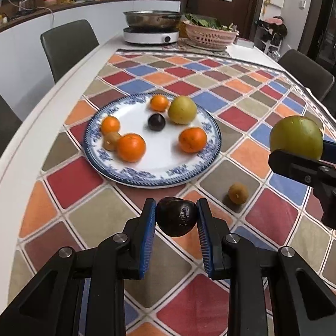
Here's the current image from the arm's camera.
Looking at the picture, what's the actual width of the yellow-green fruit located at (182,109)?
A) 5 millimetres
B) 46 millimetres
C) 10 millimetres
D) 22 millimetres
B) 46 millimetres
The yellow-green fruit located at (182,109) and the dark plum located at (176,216): which one is nearer to the camera?
A) the dark plum
B) the yellow-green fruit
A) the dark plum
the steel pan located at (151,28) or the blue-rimmed plate located at (129,179) nearer to camera
A) the steel pan
B) the blue-rimmed plate
B) the blue-rimmed plate
camera to the small brown fruit located at (110,141) distance pls
A) 137 millimetres
B) 248 millimetres
C) 76 millimetres
D) 449 millimetres
B) 248 millimetres
